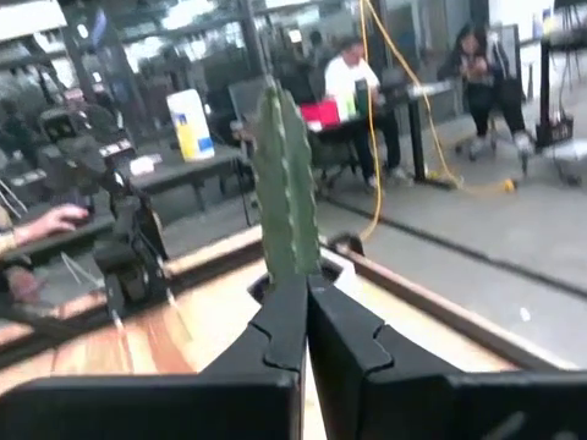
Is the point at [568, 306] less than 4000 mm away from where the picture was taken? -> yes
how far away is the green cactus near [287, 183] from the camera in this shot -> 404 mm
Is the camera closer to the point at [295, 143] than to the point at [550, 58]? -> yes
